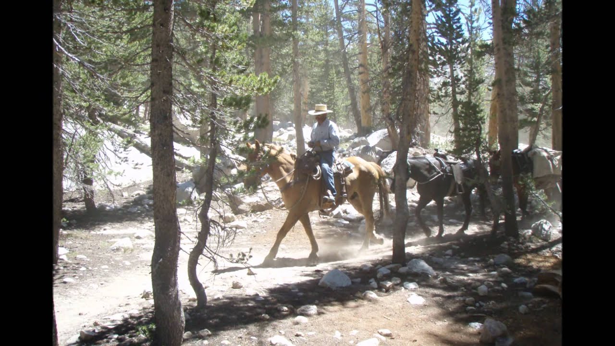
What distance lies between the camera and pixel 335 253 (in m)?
11.0

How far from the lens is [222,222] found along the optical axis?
13.9 m

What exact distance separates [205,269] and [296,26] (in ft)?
46.1

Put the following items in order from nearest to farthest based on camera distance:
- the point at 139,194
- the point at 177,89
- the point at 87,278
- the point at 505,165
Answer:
the point at 177,89, the point at 87,278, the point at 505,165, the point at 139,194

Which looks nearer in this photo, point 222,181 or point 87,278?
point 222,181

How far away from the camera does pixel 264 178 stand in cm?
1909

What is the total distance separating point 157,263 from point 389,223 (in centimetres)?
979

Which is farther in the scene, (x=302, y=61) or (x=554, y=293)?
(x=302, y=61)

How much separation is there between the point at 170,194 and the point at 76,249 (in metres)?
7.02

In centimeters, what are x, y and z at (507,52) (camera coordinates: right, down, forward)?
(542, -326, 1230)

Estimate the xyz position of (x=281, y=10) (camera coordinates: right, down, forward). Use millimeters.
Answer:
(-1181, -7452, 20875)

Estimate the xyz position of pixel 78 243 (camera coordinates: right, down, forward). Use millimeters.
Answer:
(-5721, 1771, 11352)

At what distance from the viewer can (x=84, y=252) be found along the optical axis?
34.6 feet

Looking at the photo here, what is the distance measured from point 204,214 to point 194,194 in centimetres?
888

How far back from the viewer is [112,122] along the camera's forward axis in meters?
9.97

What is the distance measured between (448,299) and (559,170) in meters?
7.71

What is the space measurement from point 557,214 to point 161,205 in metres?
8.69

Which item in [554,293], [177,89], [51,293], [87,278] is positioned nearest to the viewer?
[51,293]

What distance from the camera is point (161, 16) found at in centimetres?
503

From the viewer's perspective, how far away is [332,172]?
10.3m

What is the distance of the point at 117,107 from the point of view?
19.6 feet

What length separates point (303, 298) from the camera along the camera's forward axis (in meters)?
7.40

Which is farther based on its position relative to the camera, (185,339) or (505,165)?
(505,165)
